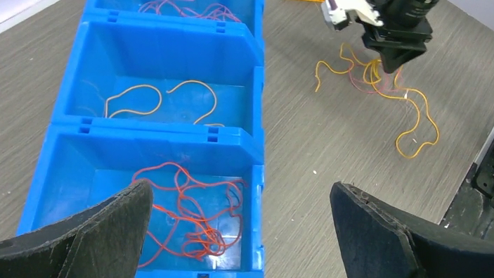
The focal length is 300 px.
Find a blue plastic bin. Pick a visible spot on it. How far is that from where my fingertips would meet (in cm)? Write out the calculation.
Where the fingertips would meet: pixel (245, 187), depth ≈ 14.9 cm
Blue plastic bin: pixel (128, 52), depth ≈ 42.2 cm
Forward = object depth − fingertip depth = 42.2 − 14.9 = 27.3 cm
Right of the fingertips ≈ -16.9 cm
Down from the fingertips ≈ -15.4 cm
Straight-line distance = √(forward² + right² + down²) = √(27.3² + (-16.9)² + (-15.4)²) = 35.6 cm
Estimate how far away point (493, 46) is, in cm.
61.0
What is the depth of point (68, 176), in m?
0.337
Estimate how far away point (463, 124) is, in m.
0.525
